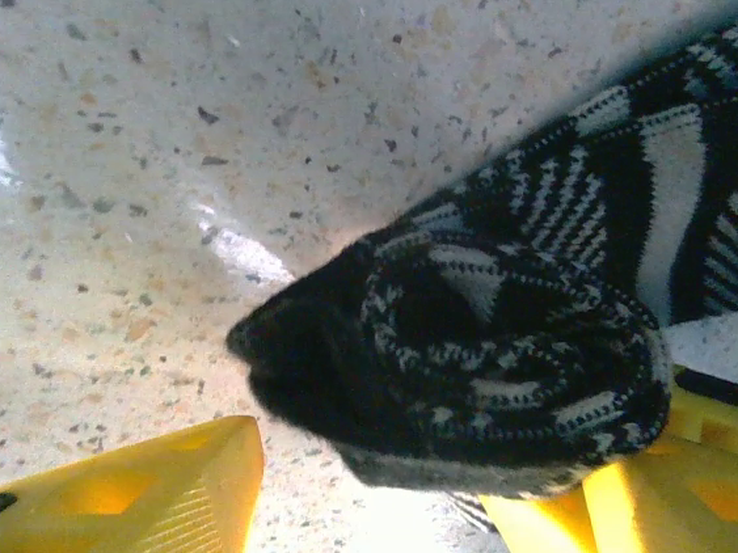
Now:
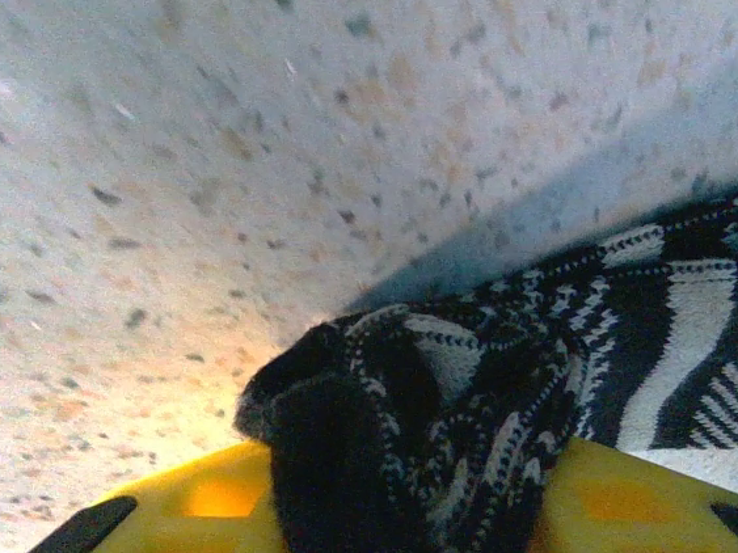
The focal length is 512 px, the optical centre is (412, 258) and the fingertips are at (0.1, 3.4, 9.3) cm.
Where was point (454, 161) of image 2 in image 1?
[475, 99]
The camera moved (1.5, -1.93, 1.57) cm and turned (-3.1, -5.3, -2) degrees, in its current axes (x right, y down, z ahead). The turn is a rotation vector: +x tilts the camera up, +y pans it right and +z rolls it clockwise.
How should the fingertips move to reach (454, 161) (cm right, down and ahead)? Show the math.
Match in image 1: (475, 99)
Lens distortion: small
With the camera's turn undone = (475, 99) rotated by (3.1, 5.3, 2) degrees = (532, 68)
Parallax in y = 68 - 161 = -93 px
Pixels from centre = 68 - 258 = -190 px
Depth = (focal length * move down - pixels from centre * move ahead) / parallax = (512 * (-1.93) - (-190) * 1.57) / (-93) = (-988.16 - (-298.3)) / (-93) = -689.86 / (-93) = 7.4 cm
Right of the camera = (x - centre x) * depth / focal length = (454 - 412) * 7.4 / 512 = 0.6 cm
Down from the camera = (y - centre y) * depth / focal length = (161 - 258) * 7.4 / 512 = -1.4 cm
Offset = (right, down, depth) - fingertips = (0.6, -1.4, 7.4) - (0.1, 3.4, 9.3) = (0.5, -4.8, -1.9) cm
Would the fingertips close on that exact spot? no
